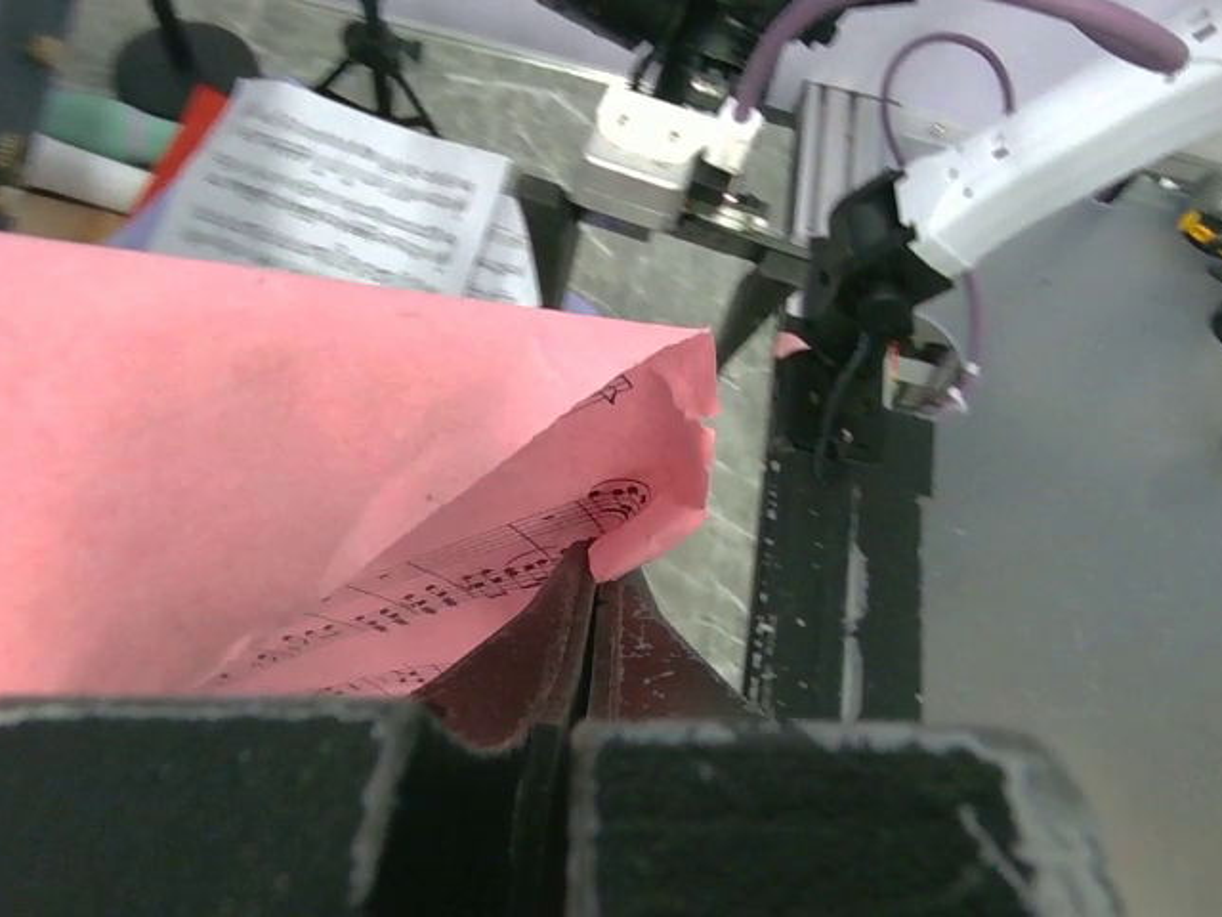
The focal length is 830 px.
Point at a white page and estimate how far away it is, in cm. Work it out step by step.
Location: (321, 191)
Endpoints: (195, 158), (478, 252)
Span in the image = sqrt((478 - 195)^2 + (252 - 158)^2) = 298 px
Real span ≈ 20.4 cm
Distance = focal length * real span / span in the image = 830 * 20.4 / 298 = 56.8 cm
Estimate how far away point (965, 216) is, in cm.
48.4
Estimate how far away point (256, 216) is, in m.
0.571
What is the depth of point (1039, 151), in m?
0.451
